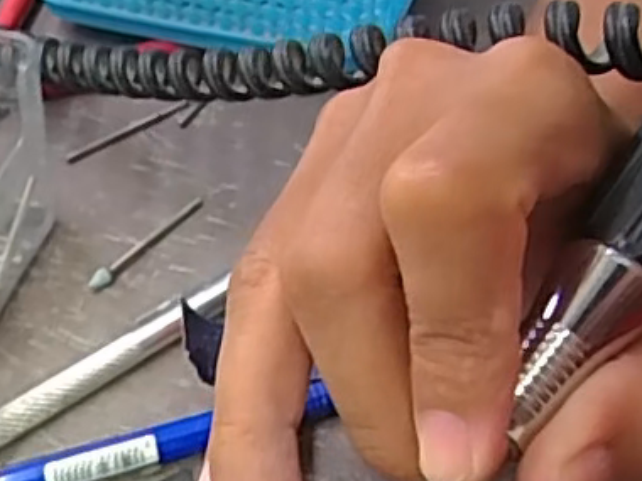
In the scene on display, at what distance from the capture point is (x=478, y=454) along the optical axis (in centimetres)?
14.3

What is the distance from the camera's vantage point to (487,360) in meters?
0.140

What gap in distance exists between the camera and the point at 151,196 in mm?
288

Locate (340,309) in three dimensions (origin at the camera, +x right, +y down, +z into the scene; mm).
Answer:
(3, 10, 149)

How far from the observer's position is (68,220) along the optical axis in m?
0.281

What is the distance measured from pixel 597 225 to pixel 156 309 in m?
0.132

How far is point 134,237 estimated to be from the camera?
10.93 inches

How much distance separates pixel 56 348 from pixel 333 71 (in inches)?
4.08

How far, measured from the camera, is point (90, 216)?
283mm

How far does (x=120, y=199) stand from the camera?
0.286 m

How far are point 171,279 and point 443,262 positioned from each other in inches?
5.63

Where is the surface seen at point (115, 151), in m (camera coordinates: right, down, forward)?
(-0.064, -0.029, 0.299)

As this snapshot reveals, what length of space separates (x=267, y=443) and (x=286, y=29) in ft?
0.578

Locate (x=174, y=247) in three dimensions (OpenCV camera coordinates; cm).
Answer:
(-4.2, 0.1, 27.5)

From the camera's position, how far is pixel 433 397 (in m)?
0.144

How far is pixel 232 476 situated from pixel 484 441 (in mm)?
39

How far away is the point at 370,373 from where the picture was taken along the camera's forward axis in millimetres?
151

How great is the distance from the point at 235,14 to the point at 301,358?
172 mm
